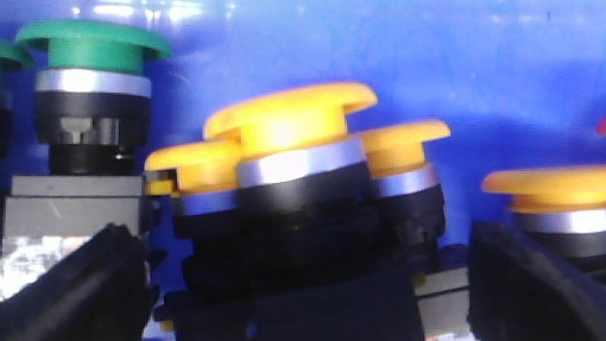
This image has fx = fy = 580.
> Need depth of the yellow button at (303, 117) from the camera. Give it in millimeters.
Maybe 118 mm.
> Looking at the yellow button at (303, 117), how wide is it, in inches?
I'd put it at 0.5 in.
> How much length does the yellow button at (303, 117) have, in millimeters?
close to 38 mm
